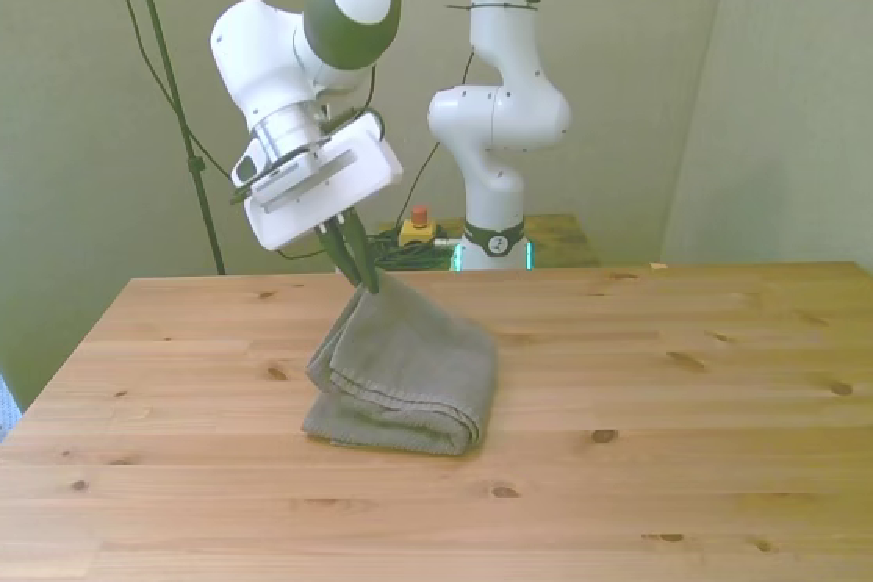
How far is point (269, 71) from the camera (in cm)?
66.9
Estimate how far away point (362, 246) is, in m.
0.732
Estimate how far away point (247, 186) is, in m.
0.731
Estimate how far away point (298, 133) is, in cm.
67.6
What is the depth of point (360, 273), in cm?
72.4
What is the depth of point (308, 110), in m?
0.685
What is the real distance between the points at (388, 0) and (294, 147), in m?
0.180
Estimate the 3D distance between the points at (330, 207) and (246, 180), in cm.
10.7
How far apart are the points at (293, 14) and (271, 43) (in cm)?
6.7
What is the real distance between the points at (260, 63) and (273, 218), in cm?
17.2
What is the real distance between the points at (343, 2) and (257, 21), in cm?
11.3
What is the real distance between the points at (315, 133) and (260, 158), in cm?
6.9
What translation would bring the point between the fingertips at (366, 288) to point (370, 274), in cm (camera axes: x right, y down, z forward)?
0.4, -1.7, -0.3
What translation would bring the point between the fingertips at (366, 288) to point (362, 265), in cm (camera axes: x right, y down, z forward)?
-0.5, -2.7, -1.6
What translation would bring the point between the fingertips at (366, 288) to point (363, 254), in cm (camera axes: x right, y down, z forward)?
-0.3, -4.0, -0.8
